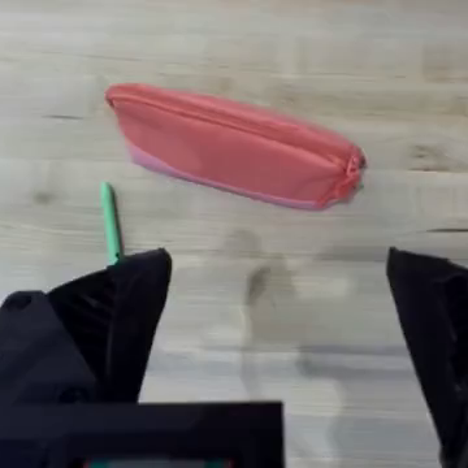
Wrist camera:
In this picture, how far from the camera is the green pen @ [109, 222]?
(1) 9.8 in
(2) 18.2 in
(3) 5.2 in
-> (2) 18.2 in
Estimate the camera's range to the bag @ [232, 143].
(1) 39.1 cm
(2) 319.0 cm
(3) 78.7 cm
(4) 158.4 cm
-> (1) 39.1 cm
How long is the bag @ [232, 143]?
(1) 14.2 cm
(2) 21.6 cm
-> (2) 21.6 cm
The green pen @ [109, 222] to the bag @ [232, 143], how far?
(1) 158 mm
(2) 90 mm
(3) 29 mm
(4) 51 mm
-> (1) 158 mm
